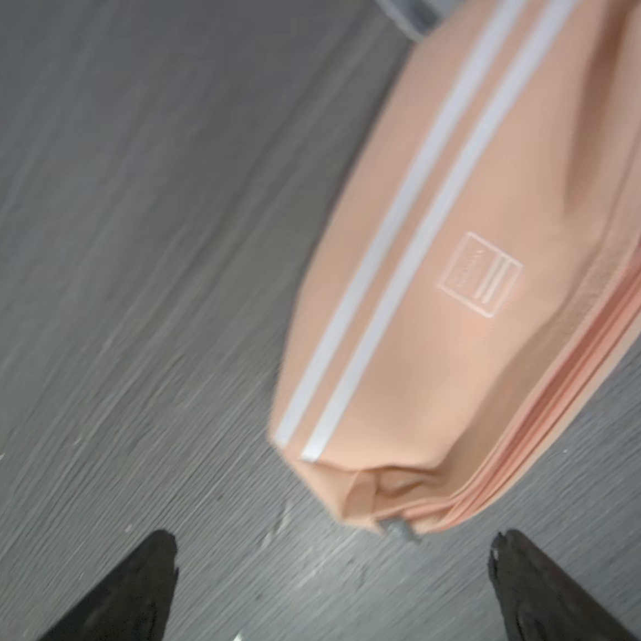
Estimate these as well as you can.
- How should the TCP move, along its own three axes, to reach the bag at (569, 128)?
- right 8 centimeters, up 9 centimeters and forward 9 centimeters
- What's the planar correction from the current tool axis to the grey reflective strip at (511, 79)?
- right 6 centimeters and up 10 centimeters
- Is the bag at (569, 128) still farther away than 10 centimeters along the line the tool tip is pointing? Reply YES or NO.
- NO
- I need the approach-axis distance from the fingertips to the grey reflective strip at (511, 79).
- 9 centimeters
